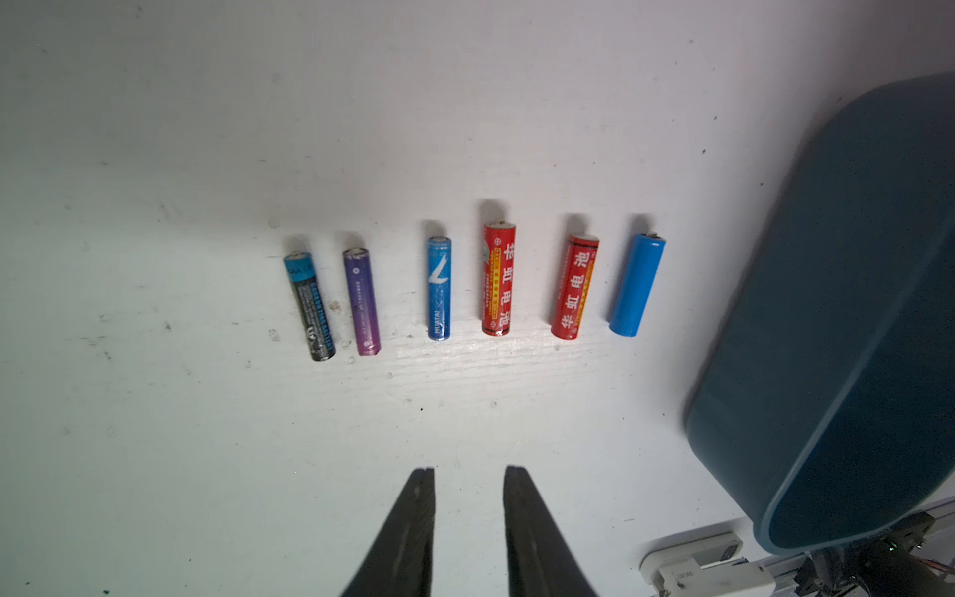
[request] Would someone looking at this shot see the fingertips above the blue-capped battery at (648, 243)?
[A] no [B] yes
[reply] A
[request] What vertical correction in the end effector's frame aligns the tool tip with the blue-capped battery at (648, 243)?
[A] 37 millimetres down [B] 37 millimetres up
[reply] B
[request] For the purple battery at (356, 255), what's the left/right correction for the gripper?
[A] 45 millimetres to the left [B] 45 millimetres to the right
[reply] A
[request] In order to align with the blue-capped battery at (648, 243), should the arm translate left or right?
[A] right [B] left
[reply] A
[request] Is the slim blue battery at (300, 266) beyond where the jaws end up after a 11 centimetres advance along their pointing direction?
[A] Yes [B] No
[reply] B
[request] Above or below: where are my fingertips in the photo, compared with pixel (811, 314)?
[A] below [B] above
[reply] A
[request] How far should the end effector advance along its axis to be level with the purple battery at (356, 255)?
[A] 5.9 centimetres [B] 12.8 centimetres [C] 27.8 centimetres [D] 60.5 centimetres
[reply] A
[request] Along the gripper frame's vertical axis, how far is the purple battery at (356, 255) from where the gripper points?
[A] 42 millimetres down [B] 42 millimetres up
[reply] B
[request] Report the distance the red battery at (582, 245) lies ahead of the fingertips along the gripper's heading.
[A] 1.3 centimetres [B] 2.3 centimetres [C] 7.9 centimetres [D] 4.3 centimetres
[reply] C
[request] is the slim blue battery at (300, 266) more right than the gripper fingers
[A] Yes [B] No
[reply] B
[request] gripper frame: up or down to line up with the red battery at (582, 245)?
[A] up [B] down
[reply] A
